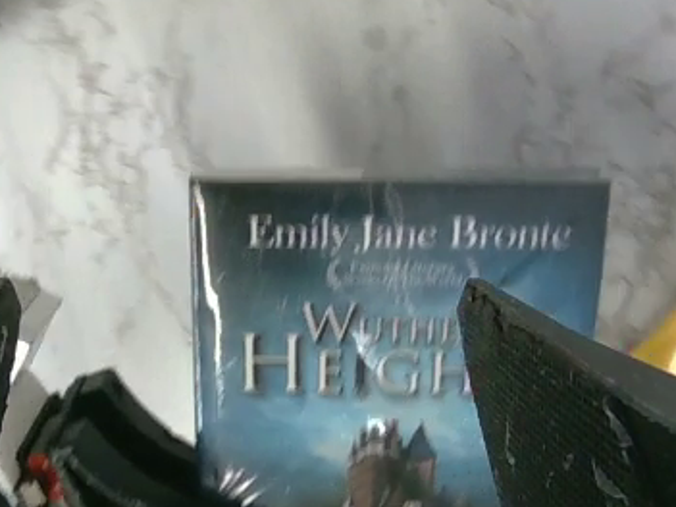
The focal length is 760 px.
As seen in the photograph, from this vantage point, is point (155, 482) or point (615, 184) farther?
point (615, 184)

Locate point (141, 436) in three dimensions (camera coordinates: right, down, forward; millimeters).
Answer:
(-82, 76, 312)

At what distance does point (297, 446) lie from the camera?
300 millimetres

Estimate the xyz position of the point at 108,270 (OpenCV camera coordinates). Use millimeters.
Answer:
(-175, 14, 562)

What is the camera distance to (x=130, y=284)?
1.815 feet

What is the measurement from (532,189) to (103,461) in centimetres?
18.3

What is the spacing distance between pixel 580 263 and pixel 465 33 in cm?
15.1

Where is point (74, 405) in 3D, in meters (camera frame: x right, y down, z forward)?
(-0.107, 0.062, 0.301)

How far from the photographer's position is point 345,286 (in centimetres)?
27.7

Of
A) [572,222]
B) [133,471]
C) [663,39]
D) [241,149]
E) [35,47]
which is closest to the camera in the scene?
[572,222]

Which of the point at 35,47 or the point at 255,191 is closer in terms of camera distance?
the point at 255,191

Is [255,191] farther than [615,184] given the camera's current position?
No

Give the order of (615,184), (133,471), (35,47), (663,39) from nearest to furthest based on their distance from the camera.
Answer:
(133,471) → (663,39) → (615,184) → (35,47)

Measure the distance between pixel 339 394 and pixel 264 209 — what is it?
0.08 meters

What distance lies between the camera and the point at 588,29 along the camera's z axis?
327 mm

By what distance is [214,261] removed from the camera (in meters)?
0.28

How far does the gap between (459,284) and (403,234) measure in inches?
0.99

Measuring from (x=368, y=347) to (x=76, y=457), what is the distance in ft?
0.38

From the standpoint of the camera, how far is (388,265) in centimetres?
26.9

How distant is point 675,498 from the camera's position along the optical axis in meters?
0.08

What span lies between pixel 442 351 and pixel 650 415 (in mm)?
191

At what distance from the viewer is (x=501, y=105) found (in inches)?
14.07

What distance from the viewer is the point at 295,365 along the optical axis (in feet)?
0.96
